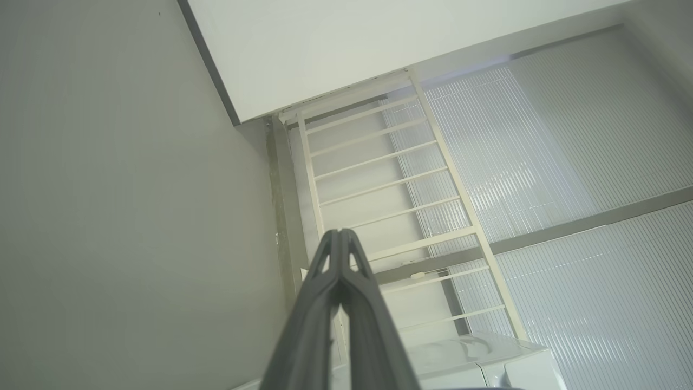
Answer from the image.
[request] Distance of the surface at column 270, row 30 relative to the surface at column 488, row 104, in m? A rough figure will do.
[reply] About 1.39 m, straight-line.
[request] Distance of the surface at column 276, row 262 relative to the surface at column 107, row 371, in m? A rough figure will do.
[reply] About 0.89 m, straight-line.
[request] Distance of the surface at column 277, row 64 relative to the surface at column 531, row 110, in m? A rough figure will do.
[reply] About 1.58 m, straight-line.
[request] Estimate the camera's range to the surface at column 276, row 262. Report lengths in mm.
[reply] Close to 1379 mm.
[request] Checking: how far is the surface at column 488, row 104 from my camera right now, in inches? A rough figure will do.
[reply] Somewhere near 68 in.
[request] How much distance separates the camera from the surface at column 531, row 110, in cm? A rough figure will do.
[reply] About 166 cm from the camera.
